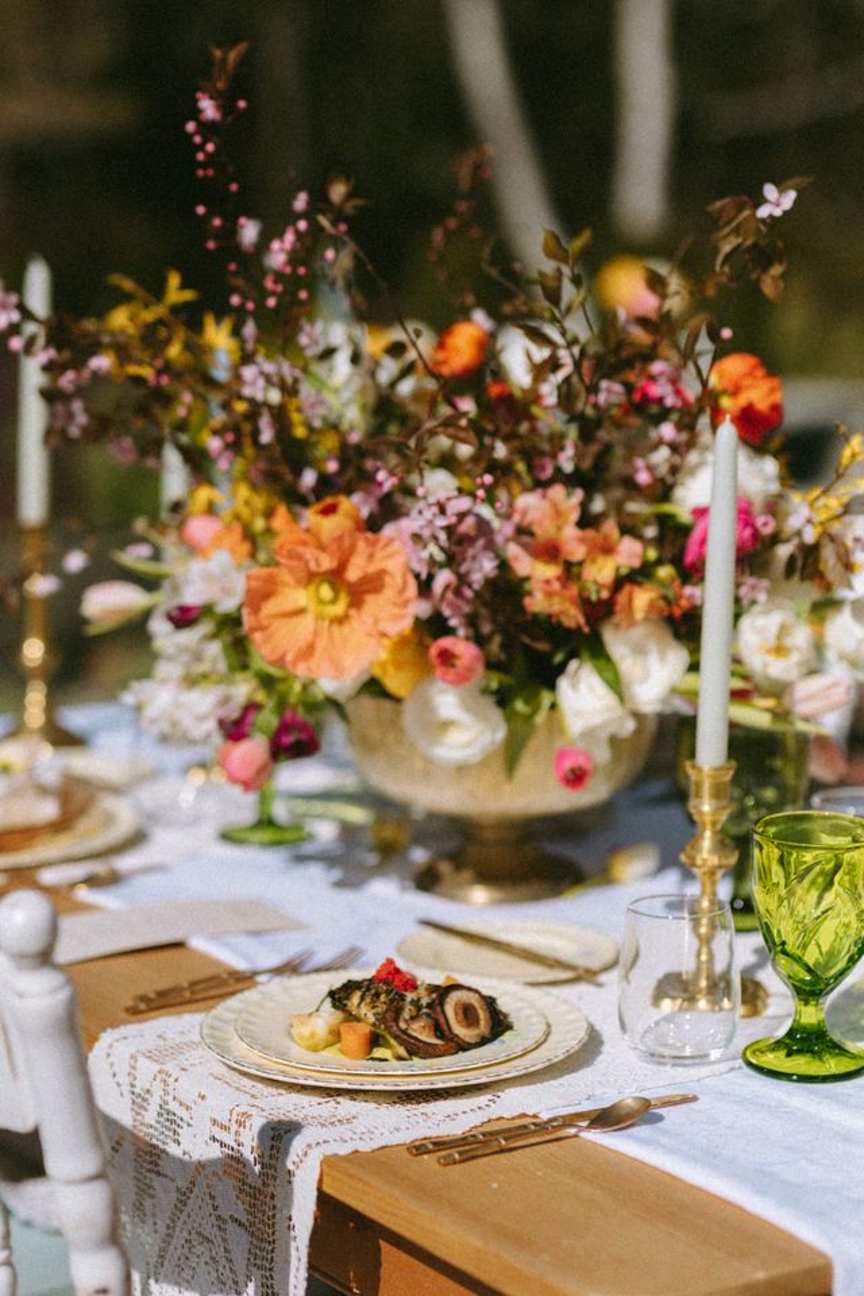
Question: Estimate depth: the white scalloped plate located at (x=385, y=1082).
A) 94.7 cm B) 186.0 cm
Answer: B

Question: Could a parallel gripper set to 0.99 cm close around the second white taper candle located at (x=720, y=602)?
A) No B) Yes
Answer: A

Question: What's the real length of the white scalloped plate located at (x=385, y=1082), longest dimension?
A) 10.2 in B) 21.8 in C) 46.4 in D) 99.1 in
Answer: A

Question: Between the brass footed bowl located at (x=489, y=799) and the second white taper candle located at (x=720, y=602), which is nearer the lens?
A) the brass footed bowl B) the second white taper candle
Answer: B

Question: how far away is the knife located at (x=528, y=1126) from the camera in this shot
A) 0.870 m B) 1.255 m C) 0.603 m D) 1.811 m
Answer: D

